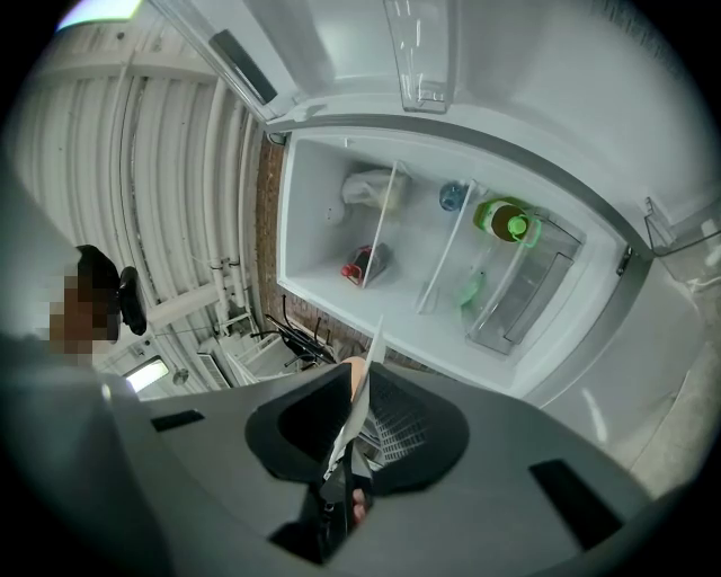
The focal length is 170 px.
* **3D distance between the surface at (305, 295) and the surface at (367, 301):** 8 inches
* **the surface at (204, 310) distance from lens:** 62 inches
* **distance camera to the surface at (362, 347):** 30 inches
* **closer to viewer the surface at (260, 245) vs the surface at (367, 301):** the surface at (367, 301)
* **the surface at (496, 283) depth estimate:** 20 inches
